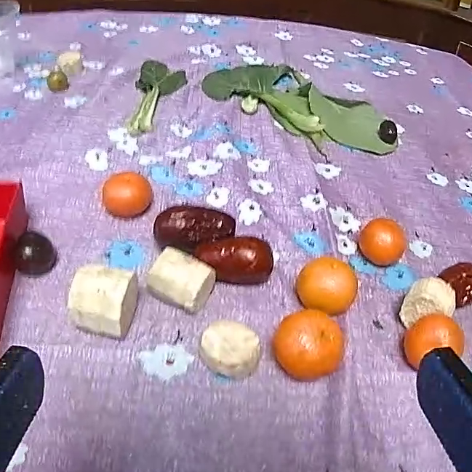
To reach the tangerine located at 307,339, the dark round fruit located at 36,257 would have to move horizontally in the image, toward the right.
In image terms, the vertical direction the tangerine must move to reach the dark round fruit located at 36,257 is up.
